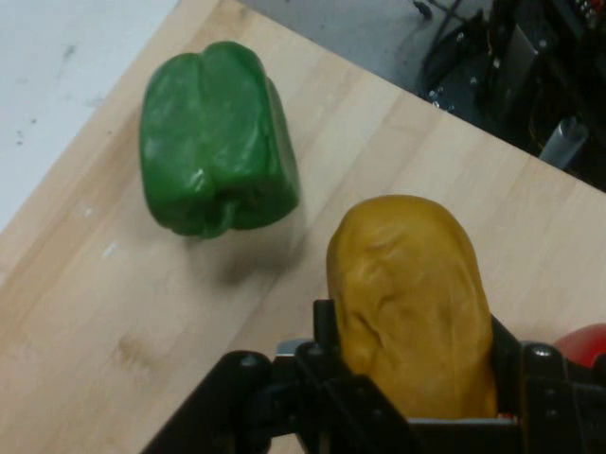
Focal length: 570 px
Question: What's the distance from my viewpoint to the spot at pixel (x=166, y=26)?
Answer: 34.6 centimetres.

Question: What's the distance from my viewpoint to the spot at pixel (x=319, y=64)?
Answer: 32.5 centimetres.

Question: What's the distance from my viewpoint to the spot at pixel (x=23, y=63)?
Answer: 35.2 centimetres.

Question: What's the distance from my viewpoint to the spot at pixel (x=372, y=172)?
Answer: 30.3 centimetres.

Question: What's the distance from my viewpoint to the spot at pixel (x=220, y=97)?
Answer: 25.0 centimetres.

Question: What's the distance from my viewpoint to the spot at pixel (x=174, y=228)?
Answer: 26.0 centimetres.

